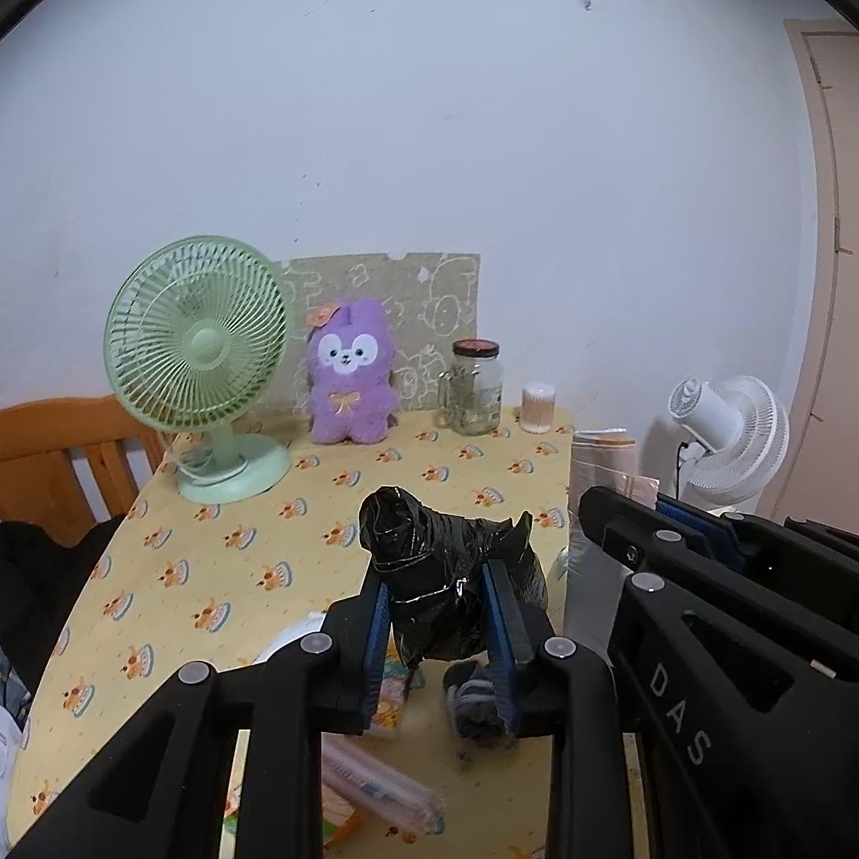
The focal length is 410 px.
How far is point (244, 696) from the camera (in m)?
0.065
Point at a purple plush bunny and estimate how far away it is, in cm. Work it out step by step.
Position in the image: (353, 398)
Edges: (310, 374), (390, 370)
Size in pixels = √((390 - 310)² + (374 - 370)²) = 80 px
Physical size ≈ 12.4 cm
Depth = focal length · physical size / size in pixels = 410 · 12.4 / 80 = 63.5 cm
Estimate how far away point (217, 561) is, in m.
0.384
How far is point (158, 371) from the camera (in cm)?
33.5
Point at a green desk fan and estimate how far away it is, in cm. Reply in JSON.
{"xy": [195, 326], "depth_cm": 33.8}
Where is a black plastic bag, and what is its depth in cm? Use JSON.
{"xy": [430, 556], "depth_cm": 10.6}
